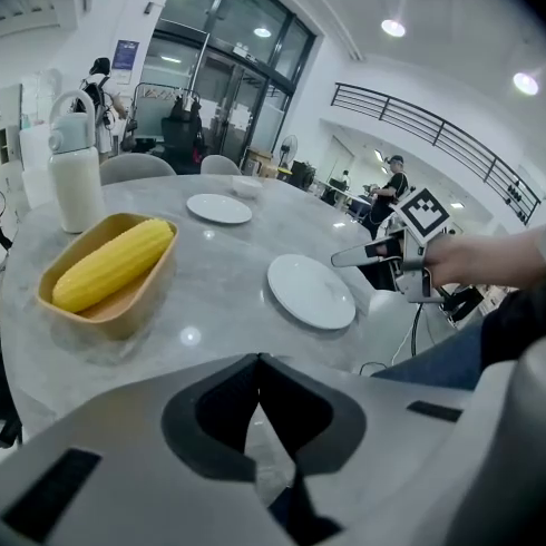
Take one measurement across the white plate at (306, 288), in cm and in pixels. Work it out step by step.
True size ≈ 15.3 cm
Opposite edges: (277, 257), (345, 326)
Apparent size = sqrt((345 - 277)^2 + (326 - 257)^2) = 97 px
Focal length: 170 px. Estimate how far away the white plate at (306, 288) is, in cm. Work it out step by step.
Distance from the camera = focal length * true size / apparent size = 170 * 15.3 / 97 = 26.8 cm
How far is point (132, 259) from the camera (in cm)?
15.7
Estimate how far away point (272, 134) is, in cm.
357.0
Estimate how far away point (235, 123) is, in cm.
293.7
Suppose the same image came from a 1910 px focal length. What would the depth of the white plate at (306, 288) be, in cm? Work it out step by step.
Distance from the camera = focal length * true size / apparent size = 1910 * 15.3 / 97 = 301.3 cm
